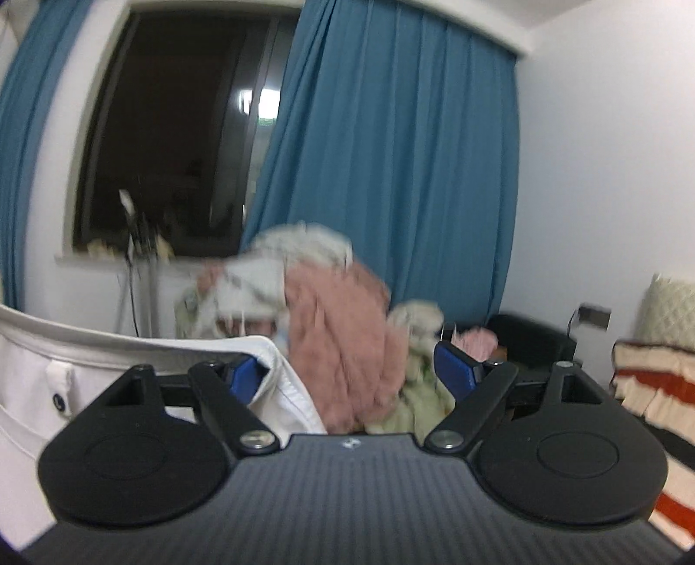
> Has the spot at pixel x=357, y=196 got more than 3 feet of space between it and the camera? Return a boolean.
true
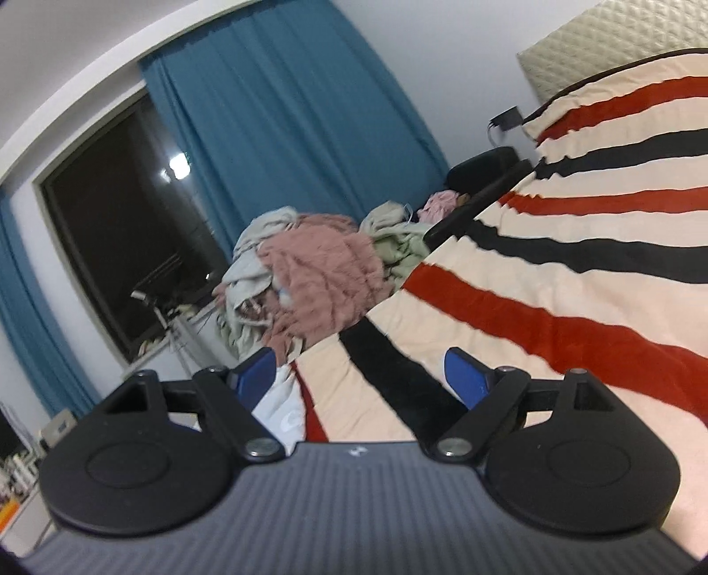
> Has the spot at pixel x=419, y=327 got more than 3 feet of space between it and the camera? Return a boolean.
false
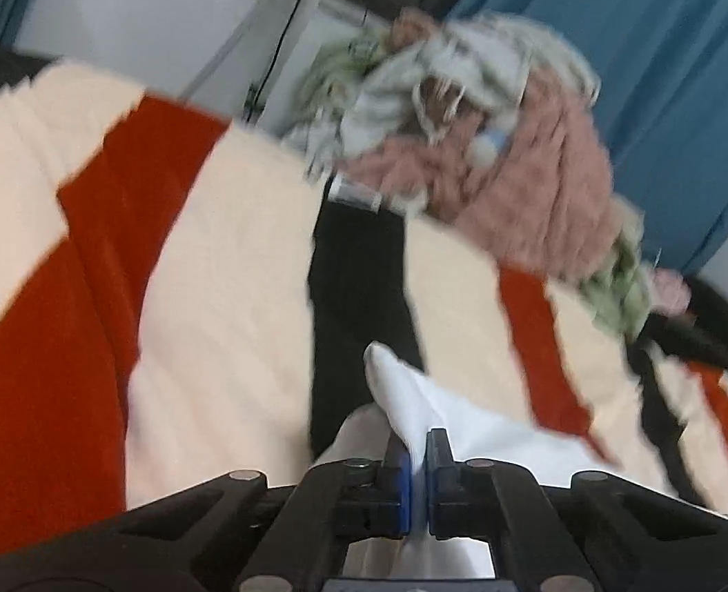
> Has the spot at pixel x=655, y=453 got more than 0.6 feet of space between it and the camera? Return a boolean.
true
